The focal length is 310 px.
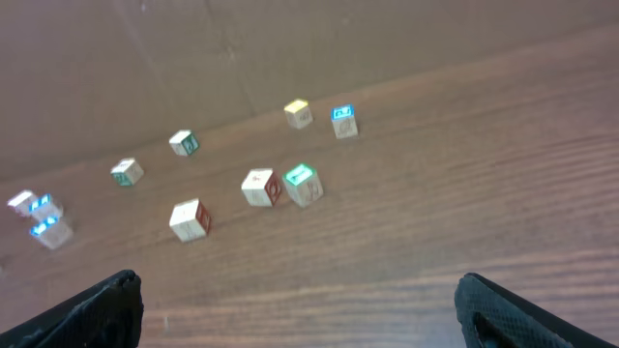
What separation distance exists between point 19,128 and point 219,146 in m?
0.47

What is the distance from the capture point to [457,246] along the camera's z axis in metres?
0.25

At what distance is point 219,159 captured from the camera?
48.5 cm

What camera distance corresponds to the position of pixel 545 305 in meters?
0.20

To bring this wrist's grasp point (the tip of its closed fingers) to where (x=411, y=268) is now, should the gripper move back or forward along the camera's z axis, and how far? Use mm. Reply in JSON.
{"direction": "forward", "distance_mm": 151}

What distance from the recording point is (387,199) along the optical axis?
31.3cm

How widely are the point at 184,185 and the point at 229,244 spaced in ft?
0.56

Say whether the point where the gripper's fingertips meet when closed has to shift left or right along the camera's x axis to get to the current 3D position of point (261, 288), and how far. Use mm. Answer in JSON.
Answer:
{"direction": "left", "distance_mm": 39}

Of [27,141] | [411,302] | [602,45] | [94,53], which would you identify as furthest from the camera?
[27,141]

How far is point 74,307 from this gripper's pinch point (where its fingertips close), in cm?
5.7

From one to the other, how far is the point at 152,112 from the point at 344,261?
0.50m

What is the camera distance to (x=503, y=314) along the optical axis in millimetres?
73

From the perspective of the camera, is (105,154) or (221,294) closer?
(221,294)

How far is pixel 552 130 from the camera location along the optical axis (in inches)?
12.62

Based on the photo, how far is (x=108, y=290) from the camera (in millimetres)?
78

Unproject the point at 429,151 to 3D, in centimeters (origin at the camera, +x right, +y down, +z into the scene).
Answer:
(13.9, -2.4, 35.3)

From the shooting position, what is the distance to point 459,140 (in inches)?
13.82

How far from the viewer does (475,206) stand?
274 mm

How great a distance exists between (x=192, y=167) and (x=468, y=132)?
0.39 meters

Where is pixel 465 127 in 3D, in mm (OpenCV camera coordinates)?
(187, -54, 367)

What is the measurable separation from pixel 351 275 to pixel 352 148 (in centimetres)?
18.7

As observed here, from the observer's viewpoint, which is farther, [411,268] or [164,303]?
[164,303]

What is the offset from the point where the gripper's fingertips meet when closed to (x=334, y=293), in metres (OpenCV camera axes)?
(0.022, 0.061, 0.154)

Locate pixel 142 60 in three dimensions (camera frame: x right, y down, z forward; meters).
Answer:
(-0.282, -0.193, 0.535)

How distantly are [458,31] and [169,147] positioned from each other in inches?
20.82

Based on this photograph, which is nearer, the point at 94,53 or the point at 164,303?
the point at 164,303

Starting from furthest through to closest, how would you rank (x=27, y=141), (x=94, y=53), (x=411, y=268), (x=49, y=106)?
(x=27, y=141), (x=49, y=106), (x=94, y=53), (x=411, y=268)
